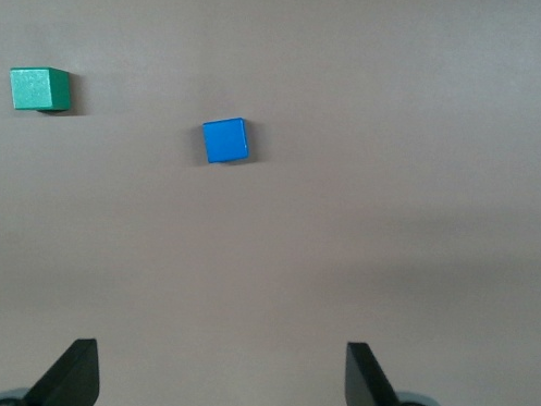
(1) In a horizontally mirrored copy of this shot, the blue cube @ (226, 140) sits on which side of the green cube @ (39, 87), left or right?
Solution: Left.
(2) If you push the green cube @ (39, 87) toward the centre of the photo, on which side of it are you, right or left?
Solution: Left.
